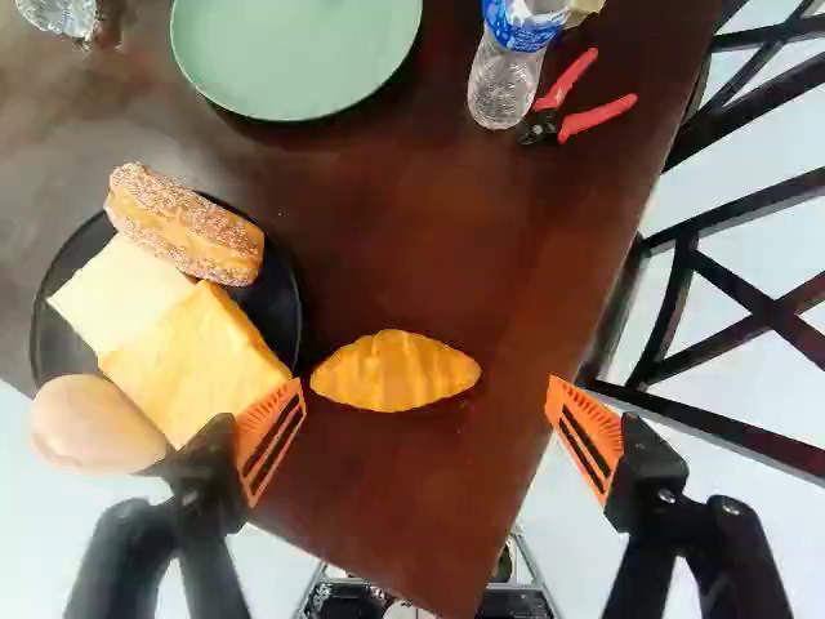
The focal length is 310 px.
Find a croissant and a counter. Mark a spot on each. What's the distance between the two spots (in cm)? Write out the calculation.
Croissant: at (397, 372), depth ≈ 24.3 cm
Counter: at (424, 234), depth ≈ 29.5 cm
Difference in the image plane ≈ 12.5 cm
Depth difference = 29.5 − 24.3 = 5.2 cm
Straight-line distance = √(difference in the image plane² + depth difference²) = √(12.5² + 5.2²) = 13.5 cm
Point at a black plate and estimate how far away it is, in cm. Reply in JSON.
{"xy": [280, 310], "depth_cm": 28.1}
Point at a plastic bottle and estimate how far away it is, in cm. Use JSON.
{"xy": [504, 85], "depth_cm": 25.1}
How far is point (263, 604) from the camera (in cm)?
90.9
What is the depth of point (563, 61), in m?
0.309
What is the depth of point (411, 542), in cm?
27.0
